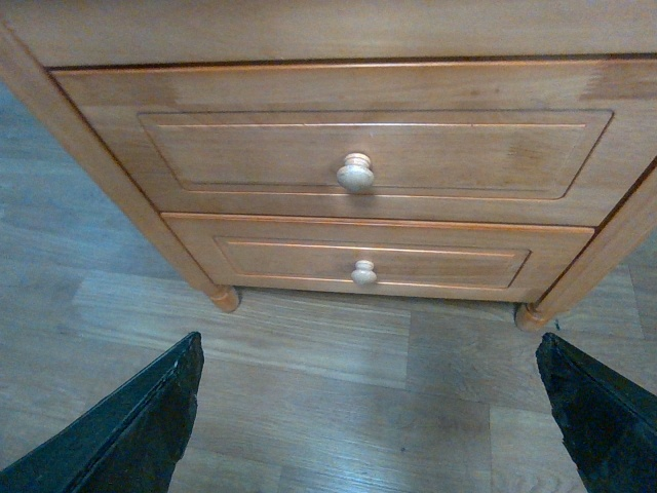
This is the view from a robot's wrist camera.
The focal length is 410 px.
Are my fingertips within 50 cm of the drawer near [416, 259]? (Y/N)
Y
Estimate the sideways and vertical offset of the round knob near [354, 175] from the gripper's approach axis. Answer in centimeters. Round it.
right 1 cm, down 2 cm
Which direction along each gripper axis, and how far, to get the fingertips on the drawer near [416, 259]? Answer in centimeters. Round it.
right 7 cm, down 13 cm, forward 26 cm
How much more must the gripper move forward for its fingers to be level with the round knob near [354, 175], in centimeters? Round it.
18 cm
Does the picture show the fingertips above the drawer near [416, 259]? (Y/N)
N
